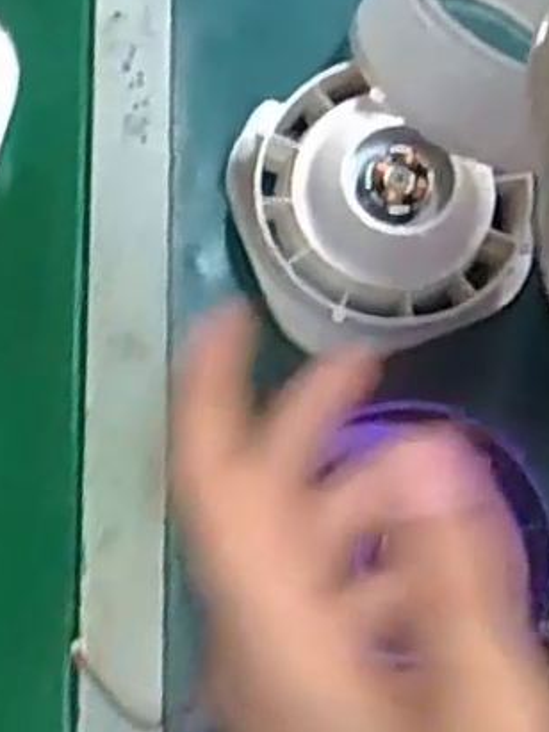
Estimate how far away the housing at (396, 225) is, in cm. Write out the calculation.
Endpoints: (226, 197), (534, 197)
Real span ~ 14.8 cm
Span in the image = 534 - 226 = 308 px
Focal length ~ 1160 px
Depth = focal length * real span / span in the image = 1160 * 14.8 / 308 = 55.7 cm
